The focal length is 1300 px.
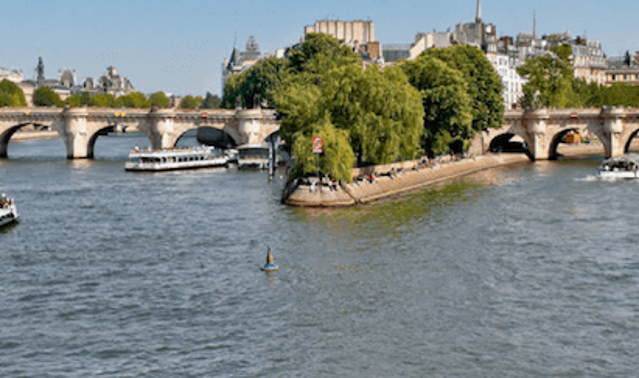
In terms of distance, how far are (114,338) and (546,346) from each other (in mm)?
8195

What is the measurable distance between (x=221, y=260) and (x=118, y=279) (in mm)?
4718

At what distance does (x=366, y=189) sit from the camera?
188 ft

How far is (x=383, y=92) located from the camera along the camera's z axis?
6155cm

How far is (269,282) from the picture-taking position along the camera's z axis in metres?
32.8

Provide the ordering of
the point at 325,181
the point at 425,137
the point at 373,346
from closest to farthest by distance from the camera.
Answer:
1. the point at 373,346
2. the point at 325,181
3. the point at 425,137

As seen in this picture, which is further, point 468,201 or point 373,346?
point 468,201

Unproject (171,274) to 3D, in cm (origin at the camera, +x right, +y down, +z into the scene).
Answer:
(-391, 226, 3406)

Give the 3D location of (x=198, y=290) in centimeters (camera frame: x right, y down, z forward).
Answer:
(-293, 244, 3118)

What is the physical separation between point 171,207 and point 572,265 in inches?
922

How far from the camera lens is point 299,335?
25475 millimetres

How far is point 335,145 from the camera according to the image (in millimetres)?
55847

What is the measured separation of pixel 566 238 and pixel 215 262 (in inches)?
518

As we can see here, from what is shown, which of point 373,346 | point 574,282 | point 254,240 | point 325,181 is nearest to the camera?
point 373,346

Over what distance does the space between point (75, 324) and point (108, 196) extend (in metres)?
36.3

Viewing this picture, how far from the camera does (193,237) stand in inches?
1721

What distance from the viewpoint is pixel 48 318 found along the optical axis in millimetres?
27129

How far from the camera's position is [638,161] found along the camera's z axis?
78.7 metres

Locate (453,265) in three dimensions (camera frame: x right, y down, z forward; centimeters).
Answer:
(365, 210, 3587)

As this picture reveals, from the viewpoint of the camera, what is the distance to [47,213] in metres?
53.2

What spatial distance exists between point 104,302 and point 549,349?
10.4 m

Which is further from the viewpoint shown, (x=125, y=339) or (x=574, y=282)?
(x=574, y=282)
